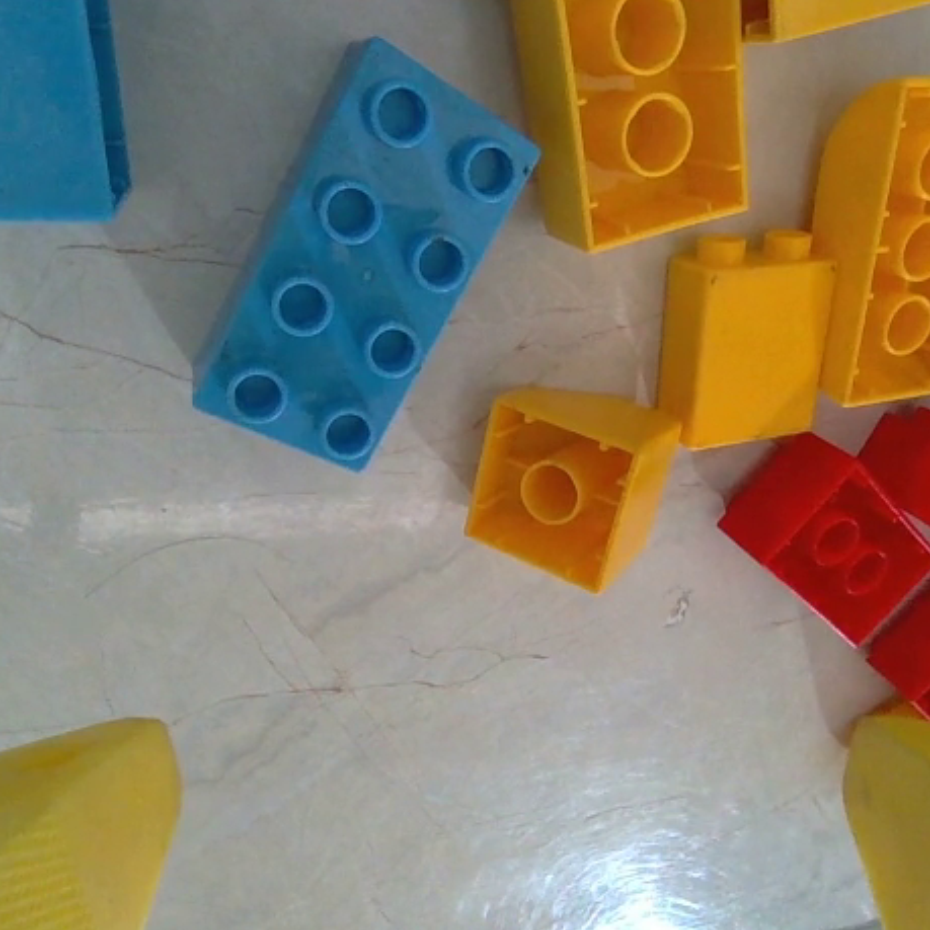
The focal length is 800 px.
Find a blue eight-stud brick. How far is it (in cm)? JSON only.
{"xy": [363, 254], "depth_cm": 12.5}
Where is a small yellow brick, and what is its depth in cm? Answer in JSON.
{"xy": [568, 487], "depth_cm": 16.1}
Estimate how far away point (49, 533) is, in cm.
14.7
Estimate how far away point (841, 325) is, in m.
0.163
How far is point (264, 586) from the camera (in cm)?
16.6
